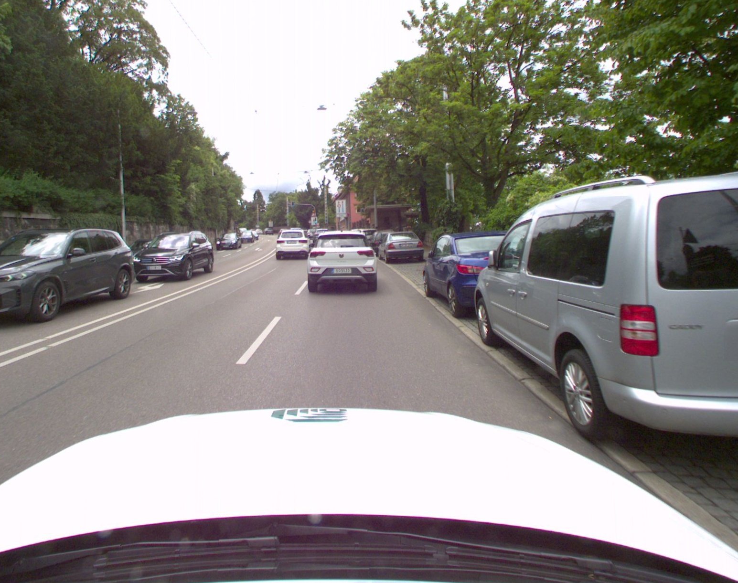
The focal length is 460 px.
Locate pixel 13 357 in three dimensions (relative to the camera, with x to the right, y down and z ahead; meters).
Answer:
(-4.56, 0.87, 5.50)

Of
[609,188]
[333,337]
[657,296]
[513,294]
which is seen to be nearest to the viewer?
[657,296]

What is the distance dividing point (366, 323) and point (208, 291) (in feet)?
19.0

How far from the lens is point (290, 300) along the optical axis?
1049cm

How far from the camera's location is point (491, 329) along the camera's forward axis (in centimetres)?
623

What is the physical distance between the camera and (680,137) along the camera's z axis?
806 centimetres

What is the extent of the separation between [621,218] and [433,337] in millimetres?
2802

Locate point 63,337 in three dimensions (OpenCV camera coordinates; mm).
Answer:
(-4683, 727, 6632)

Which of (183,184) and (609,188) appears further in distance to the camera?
(183,184)

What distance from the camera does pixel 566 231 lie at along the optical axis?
3.96 m

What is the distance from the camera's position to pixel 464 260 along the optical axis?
8.08m

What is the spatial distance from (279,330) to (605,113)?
5.69 metres

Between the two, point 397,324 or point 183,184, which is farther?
point 183,184

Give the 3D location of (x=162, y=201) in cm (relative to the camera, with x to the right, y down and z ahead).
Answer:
(-1394, -588, 2917)

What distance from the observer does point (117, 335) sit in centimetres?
678

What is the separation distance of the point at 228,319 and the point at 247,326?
0.69 m

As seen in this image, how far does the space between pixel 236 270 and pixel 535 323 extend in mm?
15830

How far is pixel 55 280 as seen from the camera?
811 centimetres

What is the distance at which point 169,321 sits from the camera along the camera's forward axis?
7.86 m

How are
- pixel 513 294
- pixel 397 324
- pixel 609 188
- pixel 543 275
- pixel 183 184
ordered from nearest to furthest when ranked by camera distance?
pixel 609 188 → pixel 543 275 → pixel 513 294 → pixel 397 324 → pixel 183 184

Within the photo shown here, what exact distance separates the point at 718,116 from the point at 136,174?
28321 mm

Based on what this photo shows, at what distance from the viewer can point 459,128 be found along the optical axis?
2035cm
